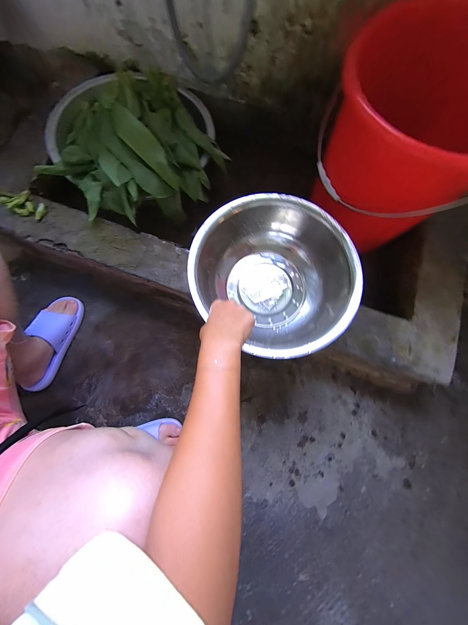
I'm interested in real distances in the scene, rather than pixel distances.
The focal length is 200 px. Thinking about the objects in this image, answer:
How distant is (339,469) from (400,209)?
0.594 m

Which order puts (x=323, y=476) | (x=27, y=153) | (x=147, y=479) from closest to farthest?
(x=147, y=479) < (x=323, y=476) < (x=27, y=153)

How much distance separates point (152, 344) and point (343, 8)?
2.776 ft

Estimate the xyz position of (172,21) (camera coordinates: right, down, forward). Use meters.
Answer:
(-0.149, -0.702, 0.489)

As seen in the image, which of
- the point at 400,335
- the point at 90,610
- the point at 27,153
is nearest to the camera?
the point at 90,610

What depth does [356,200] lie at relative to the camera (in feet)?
1.369

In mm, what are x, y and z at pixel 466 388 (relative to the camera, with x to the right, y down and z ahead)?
(621, 202, 540)

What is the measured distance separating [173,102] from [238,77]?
192 millimetres

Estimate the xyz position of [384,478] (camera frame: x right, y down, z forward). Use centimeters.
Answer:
(37.1, 40.8, 49.7)

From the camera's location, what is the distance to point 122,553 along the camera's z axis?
127mm

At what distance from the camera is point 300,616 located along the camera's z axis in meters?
0.434

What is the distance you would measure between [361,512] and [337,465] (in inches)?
4.26

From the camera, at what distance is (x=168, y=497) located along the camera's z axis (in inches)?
6.19

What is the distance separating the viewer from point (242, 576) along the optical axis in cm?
44.6

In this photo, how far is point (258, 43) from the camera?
48.3 cm

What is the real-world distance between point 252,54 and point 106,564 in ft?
2.903

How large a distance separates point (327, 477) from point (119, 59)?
129.2 centimetres

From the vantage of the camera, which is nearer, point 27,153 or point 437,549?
point 437,549

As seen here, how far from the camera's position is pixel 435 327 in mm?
455

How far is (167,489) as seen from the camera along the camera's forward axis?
0.529 feet

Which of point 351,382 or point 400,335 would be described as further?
point 351,382

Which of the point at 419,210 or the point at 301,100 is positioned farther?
the point at 301,100

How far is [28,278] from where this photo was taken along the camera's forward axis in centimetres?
58.8
